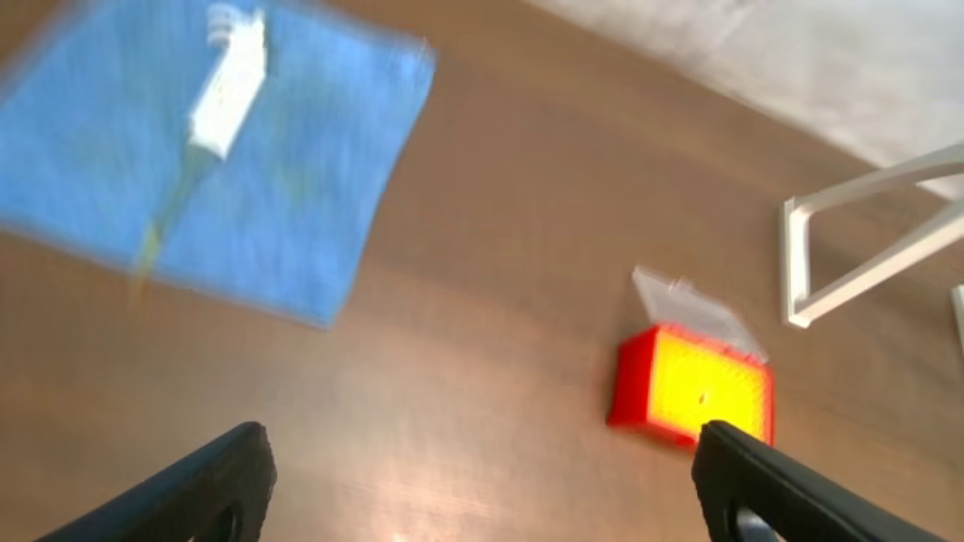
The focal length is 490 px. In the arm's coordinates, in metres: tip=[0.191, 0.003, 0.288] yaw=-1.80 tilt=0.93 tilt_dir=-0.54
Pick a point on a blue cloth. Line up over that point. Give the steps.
Blue cloth: pixel (268, 232)
Going straight down, the gripper lands at: (339, 467)
Error right in the picture ~ -0.080 m
Error up in the picture ~ 0.171 m
Picture right, in the arm's axes = (cos(yaw), sin(yaw)) = (cos(-1.80), sin(-1.80)) = (-0.227, -0.974)
Picture up, in the arm's axes = (-sin(yaw), cos(yaw)) = (0.974, -0.227)
Move = error right * picture right + error up * picture up = -0.080 * (-0.227, -0.974) + 0.171 * (0.974, -0.227) = (0.185, 0.039) m
Goal = tip + move = (0.191, 0.003) + (0.185, 0.039) = (0.376, 0.042) m
Distance to move = sqrt(0.185**2 + 0.039**2) = 0.189 m
Already lined up (within 0.02 m)? 0.189 >= 0.02, so no
